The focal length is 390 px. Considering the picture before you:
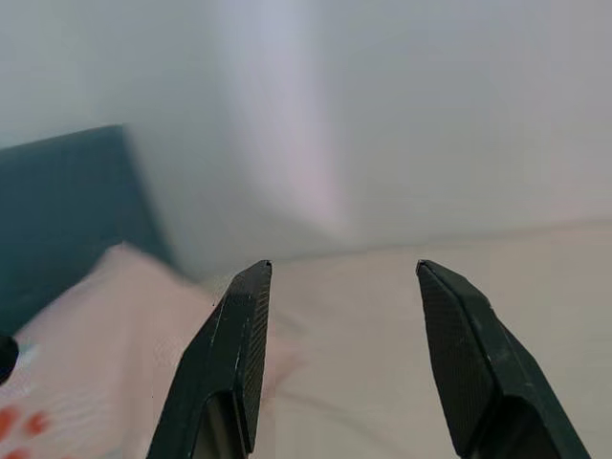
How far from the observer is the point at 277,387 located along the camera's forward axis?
598 mm

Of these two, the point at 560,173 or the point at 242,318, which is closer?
the point at 242,318

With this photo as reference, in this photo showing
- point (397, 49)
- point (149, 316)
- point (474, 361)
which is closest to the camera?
point (474, 361)

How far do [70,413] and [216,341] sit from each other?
17.89 inches

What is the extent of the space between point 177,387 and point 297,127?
837 mm

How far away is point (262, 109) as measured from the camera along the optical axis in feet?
2.824

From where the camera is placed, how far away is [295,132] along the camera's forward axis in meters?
0.871

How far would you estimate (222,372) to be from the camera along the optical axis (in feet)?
0.229

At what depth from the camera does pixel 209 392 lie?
0.066 meters

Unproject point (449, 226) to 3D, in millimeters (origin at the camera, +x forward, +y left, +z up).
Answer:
(904, -334, -5)

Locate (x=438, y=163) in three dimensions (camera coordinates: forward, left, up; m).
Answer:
(0.858, -0.292, 0.137)

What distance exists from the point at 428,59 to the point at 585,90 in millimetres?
328

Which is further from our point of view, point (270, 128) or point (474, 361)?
point (270, 128)

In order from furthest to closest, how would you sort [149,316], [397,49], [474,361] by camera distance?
1. [397,49]
2. [149,316]
3. [474,361]

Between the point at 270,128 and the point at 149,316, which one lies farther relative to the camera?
the point at 270,128

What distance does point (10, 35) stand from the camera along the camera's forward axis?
836mm

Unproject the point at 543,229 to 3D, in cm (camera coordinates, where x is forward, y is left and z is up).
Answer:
(86.7, -53.5, -1.1)

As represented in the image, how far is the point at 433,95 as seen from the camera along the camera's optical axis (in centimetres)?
81.7

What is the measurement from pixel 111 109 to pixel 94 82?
67 mm

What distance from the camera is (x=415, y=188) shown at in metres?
0.883

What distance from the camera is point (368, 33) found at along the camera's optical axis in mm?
794

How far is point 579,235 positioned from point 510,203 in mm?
151

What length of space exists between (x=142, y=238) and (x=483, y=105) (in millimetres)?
816
